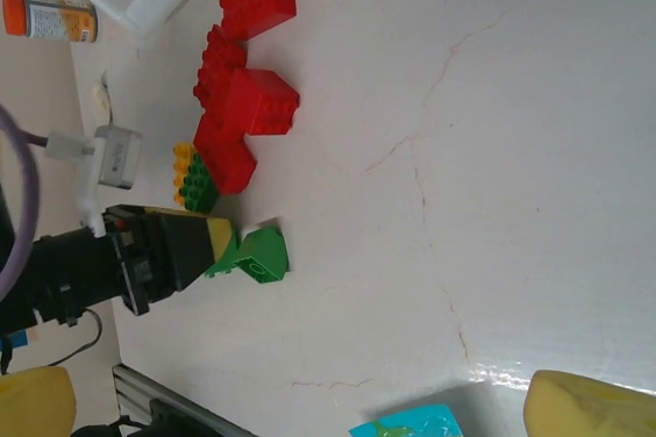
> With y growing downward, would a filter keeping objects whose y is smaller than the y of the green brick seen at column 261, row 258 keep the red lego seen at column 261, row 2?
yes
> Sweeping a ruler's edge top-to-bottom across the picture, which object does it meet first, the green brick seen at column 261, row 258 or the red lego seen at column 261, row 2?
the red lego
